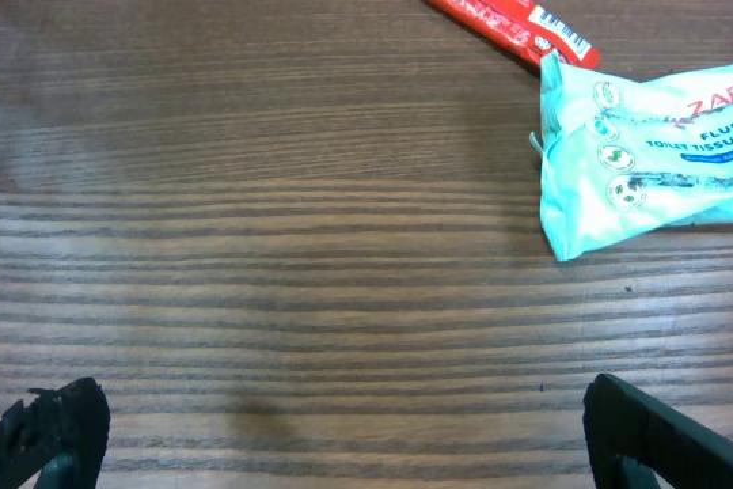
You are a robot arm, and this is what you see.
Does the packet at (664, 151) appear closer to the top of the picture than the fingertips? yes
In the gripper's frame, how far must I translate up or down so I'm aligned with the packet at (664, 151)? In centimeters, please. up 3.0
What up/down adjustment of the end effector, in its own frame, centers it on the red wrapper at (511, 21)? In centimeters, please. up 7.6
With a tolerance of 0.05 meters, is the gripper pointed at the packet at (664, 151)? no
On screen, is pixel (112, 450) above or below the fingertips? below
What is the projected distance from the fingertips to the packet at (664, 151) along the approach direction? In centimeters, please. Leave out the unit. 10.1
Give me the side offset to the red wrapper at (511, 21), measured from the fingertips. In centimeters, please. right 7.2
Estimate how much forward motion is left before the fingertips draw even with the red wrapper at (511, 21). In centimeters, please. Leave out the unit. 16.0
